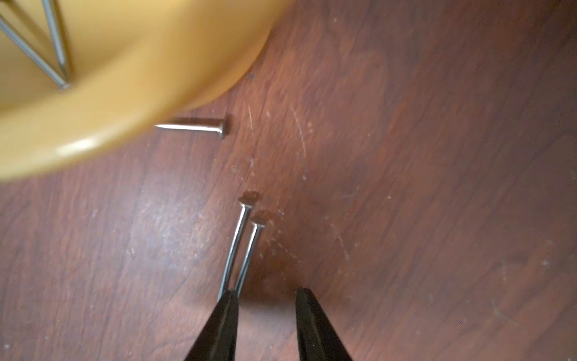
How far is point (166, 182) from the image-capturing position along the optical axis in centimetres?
8.6

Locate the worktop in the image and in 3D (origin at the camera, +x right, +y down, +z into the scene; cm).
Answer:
(406, 189), at (4.9, 0.4, 9.7)

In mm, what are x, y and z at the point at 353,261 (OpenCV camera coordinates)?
(28, 34, 102)

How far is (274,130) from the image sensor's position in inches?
3.38

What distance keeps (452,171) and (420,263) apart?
0.133 ft

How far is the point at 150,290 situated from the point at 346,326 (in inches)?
3.69

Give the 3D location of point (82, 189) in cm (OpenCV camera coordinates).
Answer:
(-8.6, 0.3, 8.3)

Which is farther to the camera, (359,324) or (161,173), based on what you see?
(359,324)

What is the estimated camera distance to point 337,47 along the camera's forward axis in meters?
0.082

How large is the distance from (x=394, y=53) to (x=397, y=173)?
43 mm

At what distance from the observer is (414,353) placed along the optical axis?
0.382 feet

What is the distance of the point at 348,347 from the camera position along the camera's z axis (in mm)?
111

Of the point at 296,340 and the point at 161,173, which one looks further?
the point at 296,340

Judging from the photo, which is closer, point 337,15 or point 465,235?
point 337,15

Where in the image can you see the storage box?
[109,122]

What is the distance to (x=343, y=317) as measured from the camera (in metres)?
0.107

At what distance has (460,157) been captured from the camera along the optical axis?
97mm

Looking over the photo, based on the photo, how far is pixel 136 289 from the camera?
9.5cm

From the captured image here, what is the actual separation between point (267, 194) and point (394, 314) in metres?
0.082
